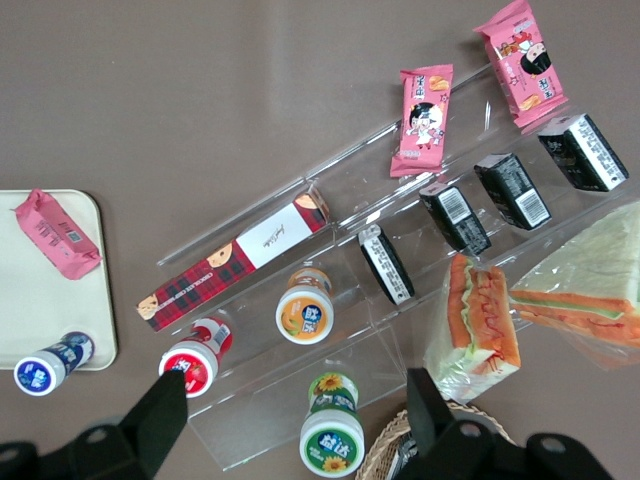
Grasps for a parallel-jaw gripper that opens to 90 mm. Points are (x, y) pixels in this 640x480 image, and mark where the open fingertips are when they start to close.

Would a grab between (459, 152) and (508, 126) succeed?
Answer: No

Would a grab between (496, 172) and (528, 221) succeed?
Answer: No

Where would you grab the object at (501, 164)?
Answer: [[488, 216], [536, 176]]

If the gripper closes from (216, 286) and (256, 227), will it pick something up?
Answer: No

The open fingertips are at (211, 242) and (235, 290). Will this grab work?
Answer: Yes

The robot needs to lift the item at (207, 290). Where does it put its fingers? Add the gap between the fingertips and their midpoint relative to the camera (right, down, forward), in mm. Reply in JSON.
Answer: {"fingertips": [[219, 235], [250, 281]], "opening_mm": 64, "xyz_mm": [-104, 21, 448]}

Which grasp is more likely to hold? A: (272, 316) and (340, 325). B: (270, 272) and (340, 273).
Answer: A

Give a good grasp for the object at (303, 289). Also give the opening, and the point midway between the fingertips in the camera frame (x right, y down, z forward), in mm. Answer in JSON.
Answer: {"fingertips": [[271, 296], [343, 315]], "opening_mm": 76, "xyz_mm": [-17, 67, 394]}

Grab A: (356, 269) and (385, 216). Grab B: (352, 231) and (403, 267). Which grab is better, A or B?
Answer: A

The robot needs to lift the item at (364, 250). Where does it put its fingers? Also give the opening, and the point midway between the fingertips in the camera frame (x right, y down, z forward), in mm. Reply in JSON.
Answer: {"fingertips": [[352, 267], [403, 231]], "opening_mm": 66, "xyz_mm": [56, 10, 405]}

